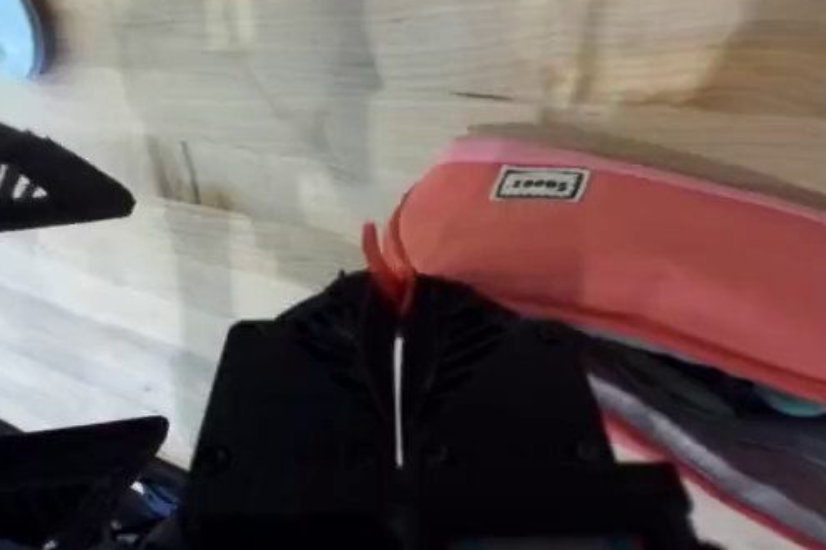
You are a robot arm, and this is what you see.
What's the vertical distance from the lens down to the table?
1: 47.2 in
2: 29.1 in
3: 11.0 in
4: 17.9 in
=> 3
